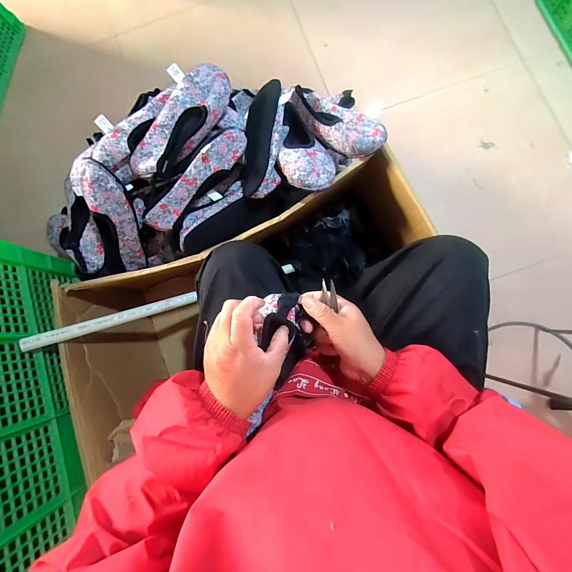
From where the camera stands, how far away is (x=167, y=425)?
30.0 cm

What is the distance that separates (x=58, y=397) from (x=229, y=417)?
0.475 meters

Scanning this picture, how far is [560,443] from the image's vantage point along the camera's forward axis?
270 millimetres

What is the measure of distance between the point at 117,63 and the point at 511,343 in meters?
1.600

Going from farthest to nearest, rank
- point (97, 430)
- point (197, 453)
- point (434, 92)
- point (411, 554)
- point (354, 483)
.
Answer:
point (434, 92) > point (97, 430) > point (197, 453) > point (354, 483) > point (411, 554)

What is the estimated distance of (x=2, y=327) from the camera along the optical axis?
528 mm

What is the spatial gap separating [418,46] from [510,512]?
1.183 metres

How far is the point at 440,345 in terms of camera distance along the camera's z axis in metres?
0.423

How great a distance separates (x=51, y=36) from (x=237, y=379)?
1417 millimetres

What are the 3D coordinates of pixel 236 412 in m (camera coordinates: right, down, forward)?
(-0.051, 0.133, 0.311)

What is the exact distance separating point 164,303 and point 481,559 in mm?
613

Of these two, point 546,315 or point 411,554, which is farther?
point 546,315

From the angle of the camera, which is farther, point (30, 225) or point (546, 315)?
point (30, 225)

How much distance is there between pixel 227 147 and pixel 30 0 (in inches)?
46.85

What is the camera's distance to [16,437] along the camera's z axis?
19.20 inches

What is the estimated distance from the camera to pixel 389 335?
46.0cm

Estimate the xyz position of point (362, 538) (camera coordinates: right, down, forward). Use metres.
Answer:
(0.050, 0.165, 0.191)

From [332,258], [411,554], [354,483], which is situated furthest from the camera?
[332,258]

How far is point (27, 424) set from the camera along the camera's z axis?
0.510 m

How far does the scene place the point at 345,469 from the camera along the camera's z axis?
0.241 m

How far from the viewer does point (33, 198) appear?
3.871 feet

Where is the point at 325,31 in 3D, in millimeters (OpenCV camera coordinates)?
(130, -832, 964)

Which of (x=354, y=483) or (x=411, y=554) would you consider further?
(x=354, y=483)
